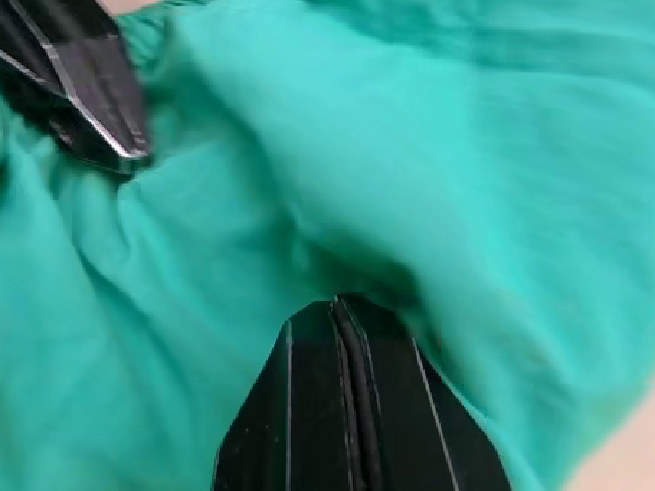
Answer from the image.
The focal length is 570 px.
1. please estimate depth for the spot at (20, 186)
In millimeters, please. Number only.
119
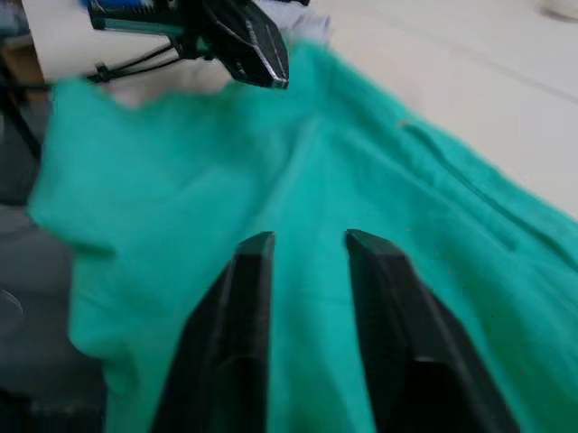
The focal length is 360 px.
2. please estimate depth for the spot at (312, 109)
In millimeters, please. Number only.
248
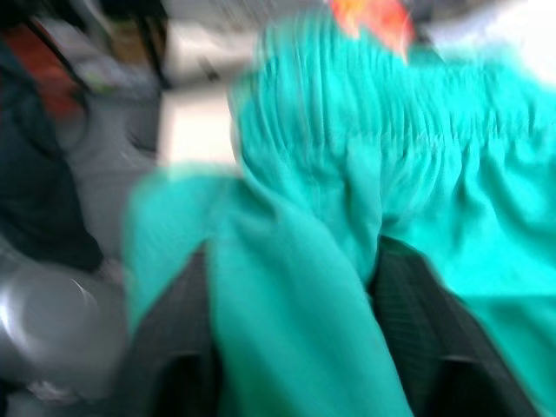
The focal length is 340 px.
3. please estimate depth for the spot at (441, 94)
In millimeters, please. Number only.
103
